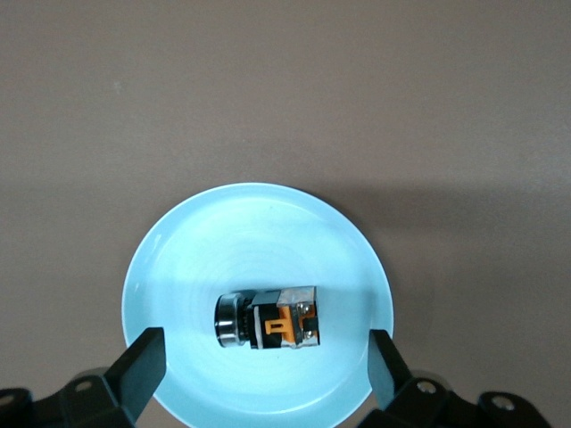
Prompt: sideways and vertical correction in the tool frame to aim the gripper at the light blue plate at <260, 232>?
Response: The alignment correction needed for the light blue plate at <260, 232> in the end effector's frame is 10 mm to the left and 45 mm up.

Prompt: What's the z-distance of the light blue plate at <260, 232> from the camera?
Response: Roughly 243 mm from the viewpoint.

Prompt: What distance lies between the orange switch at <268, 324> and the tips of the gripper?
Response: 54 mm, roughly.

